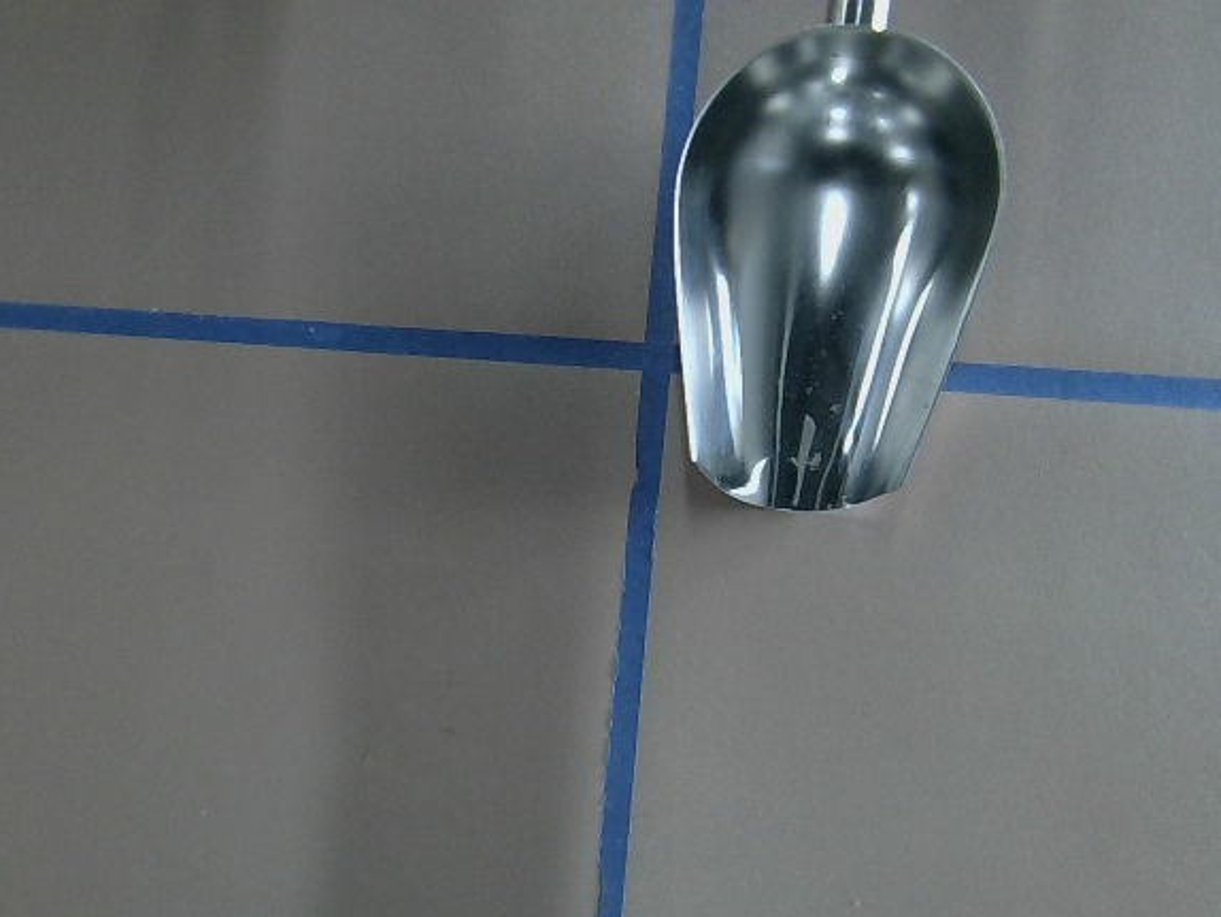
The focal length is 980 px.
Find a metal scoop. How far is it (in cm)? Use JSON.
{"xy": [841, 264], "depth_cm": 30.7}
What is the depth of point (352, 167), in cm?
36.0
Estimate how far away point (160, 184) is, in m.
0.368
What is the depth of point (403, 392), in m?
0.357
